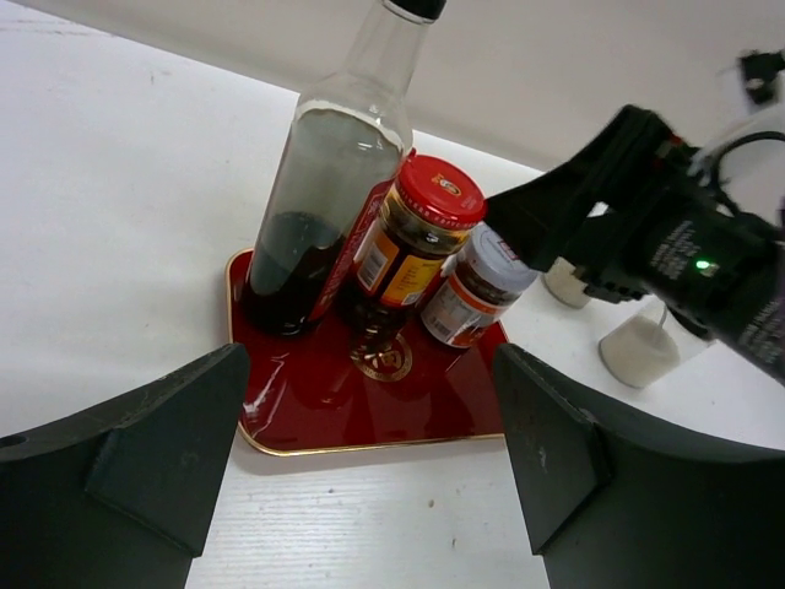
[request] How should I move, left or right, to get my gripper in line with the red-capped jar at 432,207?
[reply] Right, judging by the image.
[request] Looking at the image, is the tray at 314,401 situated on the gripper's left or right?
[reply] Left for the tray at 314,401.
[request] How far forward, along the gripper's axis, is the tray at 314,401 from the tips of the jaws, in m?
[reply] Around 0.073 m to go.
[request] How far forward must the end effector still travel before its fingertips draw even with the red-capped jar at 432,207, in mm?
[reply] Roughly 145 mm.
